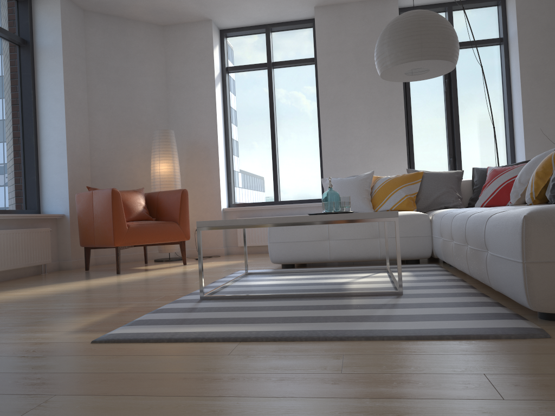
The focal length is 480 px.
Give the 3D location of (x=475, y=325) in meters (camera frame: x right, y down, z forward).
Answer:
(0.72, 0.43, 1.75)

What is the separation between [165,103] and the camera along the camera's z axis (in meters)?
6.17

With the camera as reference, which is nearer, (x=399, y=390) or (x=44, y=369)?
(x=399, y=390)

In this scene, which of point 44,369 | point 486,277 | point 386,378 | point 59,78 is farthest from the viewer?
point 59,78

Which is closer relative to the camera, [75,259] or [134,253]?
[75,259]

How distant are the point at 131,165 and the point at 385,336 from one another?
15.9 ft

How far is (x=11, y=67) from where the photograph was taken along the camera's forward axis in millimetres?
5063

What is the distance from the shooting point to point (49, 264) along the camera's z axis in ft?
16.4

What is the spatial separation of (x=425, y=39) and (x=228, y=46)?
3.84 metres

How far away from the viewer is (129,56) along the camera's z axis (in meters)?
5.93

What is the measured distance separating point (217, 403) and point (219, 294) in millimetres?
1631

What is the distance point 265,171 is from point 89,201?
2.46m

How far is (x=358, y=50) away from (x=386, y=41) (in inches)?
99.2

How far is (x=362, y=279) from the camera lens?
3.11m

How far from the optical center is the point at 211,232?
19.9 ft

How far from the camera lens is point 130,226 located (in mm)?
4499

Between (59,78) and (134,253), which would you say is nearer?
(59,78)

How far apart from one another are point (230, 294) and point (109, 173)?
3550 millimetres

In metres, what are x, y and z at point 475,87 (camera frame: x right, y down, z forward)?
(2.47, -1.51, 6.01)

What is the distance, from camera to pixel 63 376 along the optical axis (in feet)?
4.72

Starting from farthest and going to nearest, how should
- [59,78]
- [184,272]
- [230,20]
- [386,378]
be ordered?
1. [230,20]
2. [59,78]
3. [184,272]
4. [386,378]

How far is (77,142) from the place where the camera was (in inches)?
212

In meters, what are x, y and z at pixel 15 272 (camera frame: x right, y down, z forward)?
(-2.44, 0.61, 4.49)
